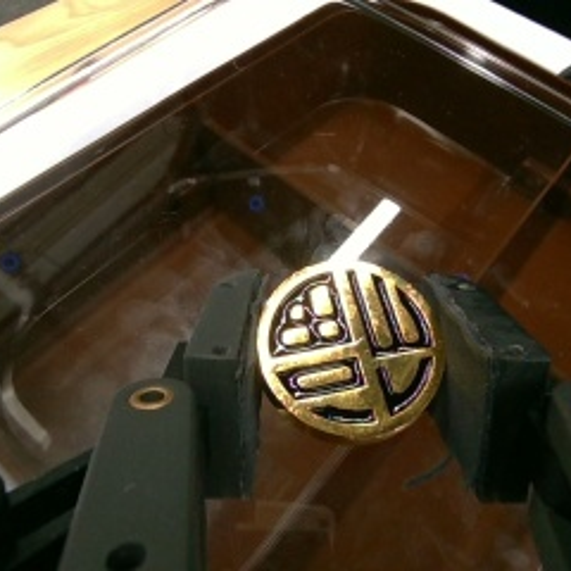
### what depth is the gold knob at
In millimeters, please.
85

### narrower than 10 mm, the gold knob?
No.

